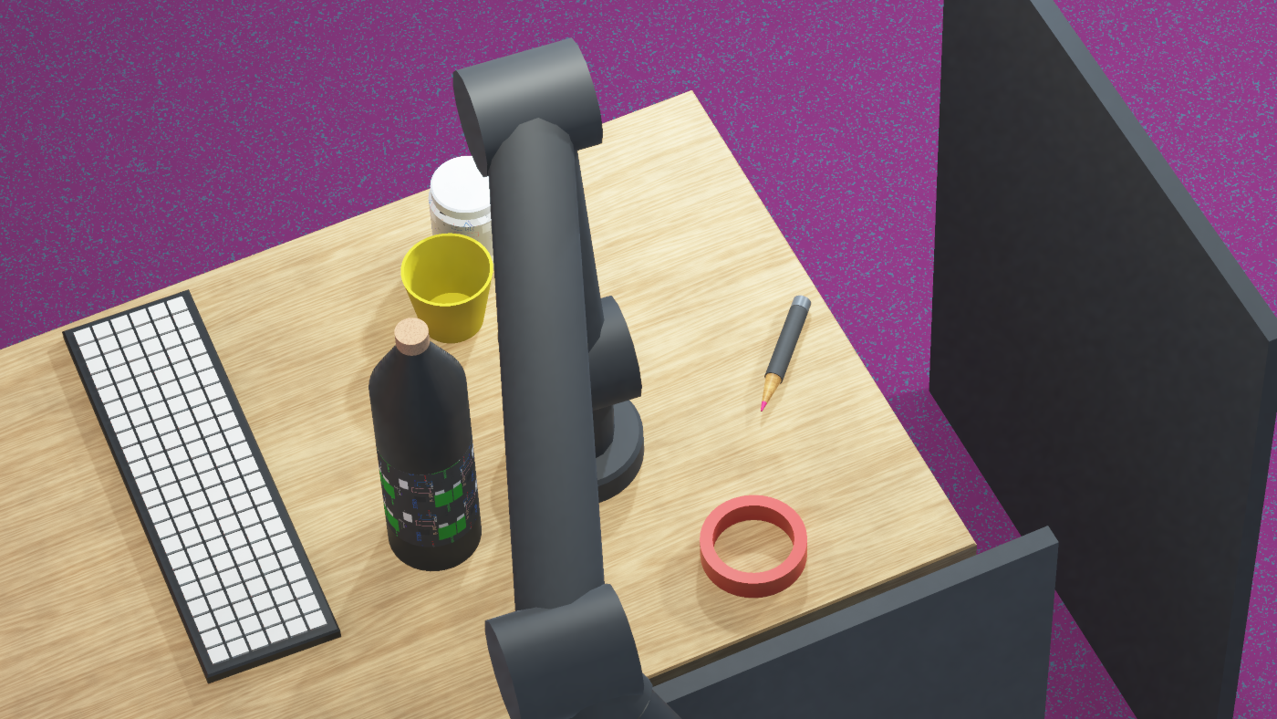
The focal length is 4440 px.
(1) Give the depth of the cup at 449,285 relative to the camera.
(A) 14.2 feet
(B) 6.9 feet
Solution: (A)
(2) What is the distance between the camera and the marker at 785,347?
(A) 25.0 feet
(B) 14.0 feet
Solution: (B)
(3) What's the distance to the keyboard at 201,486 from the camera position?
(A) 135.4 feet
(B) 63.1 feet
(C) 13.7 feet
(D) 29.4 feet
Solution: (C)
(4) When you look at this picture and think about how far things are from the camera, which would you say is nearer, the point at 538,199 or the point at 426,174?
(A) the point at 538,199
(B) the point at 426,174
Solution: (A)
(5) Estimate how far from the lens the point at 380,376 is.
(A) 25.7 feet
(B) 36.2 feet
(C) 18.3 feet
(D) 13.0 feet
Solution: (D)
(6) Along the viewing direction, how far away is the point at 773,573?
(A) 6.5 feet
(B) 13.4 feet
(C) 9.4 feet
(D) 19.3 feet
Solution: (B)
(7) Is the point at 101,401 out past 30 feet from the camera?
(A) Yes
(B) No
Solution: (B)
